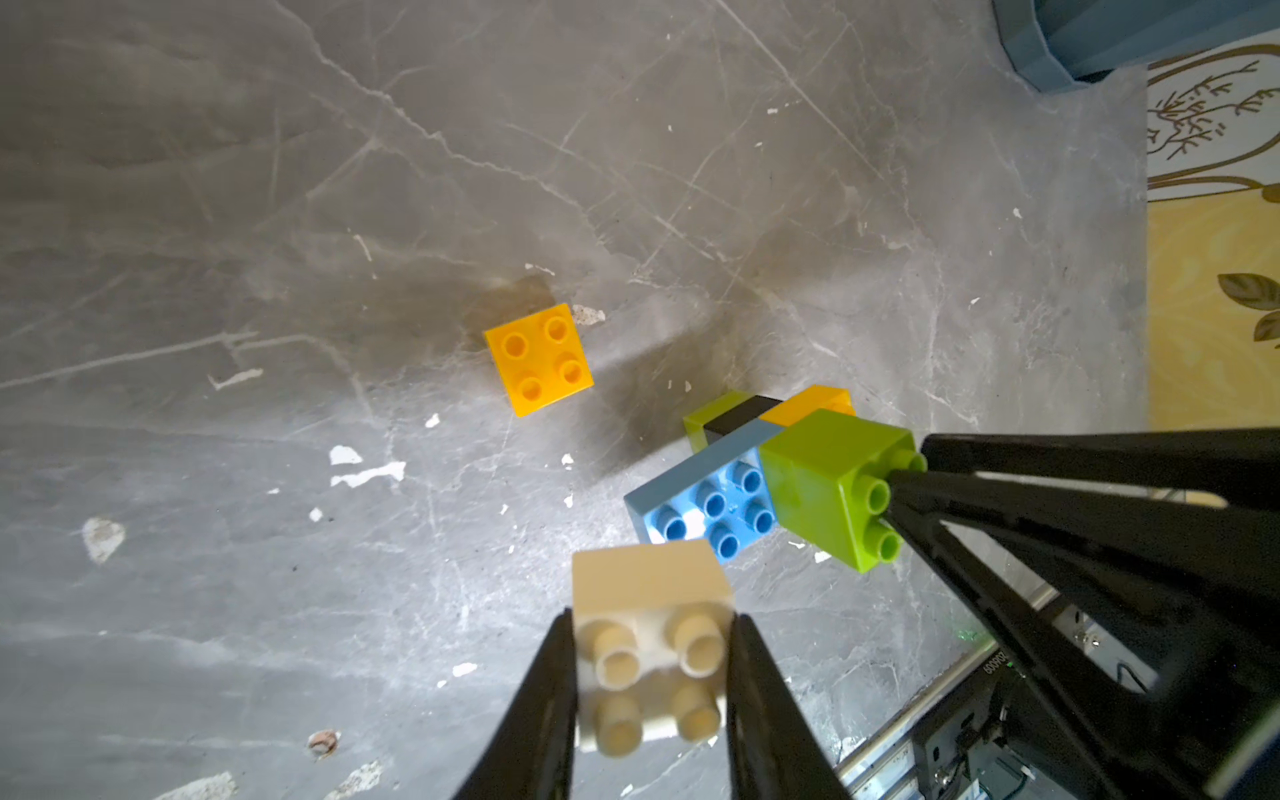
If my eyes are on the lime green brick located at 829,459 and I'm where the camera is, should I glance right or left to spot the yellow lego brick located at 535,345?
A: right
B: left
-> B: left
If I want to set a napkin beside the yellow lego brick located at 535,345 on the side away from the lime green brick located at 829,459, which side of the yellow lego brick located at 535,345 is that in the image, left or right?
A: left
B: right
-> A: left
